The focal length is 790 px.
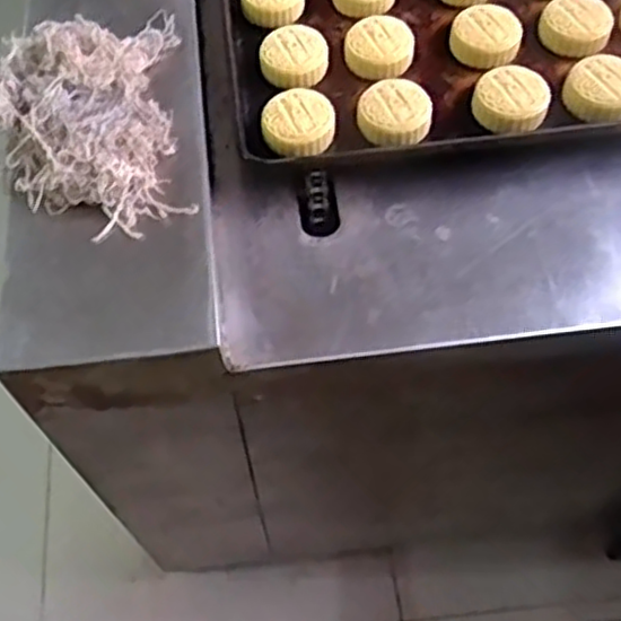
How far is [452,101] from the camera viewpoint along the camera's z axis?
0.756 metres

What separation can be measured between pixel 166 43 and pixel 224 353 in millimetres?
312

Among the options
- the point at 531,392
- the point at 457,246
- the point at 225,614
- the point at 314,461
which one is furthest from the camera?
the point at 225,614

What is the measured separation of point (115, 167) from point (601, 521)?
1.076m

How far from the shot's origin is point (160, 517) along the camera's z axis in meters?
1.001

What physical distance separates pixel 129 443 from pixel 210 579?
2.356 ft

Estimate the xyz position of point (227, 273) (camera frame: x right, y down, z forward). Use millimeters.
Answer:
(-75, -33, 694)

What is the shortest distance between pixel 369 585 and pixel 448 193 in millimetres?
864

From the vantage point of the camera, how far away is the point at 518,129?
28.09 inches

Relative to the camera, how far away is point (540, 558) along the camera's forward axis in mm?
1414

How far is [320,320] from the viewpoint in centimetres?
66.8

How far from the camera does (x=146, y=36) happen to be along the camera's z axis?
2.394ft

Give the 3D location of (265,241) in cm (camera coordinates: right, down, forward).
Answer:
(-4.2, -6.3, 70.5)

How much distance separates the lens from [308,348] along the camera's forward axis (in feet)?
2.142

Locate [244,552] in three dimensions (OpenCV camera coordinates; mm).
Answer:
(-103, 363, 1216)

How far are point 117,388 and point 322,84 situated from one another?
354mm

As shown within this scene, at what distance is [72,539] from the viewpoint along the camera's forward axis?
1405mm

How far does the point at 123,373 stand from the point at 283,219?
207mm

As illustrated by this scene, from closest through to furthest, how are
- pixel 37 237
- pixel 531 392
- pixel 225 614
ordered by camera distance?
1. pixel 37 237
2. pixel 531 392
3. pixel 225 614

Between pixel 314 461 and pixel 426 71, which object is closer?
pixel 426 71

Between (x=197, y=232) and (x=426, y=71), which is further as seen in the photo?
(x=426, y=71)

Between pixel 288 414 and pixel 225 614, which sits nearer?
pixel 288 414

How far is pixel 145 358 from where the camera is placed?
0.602m
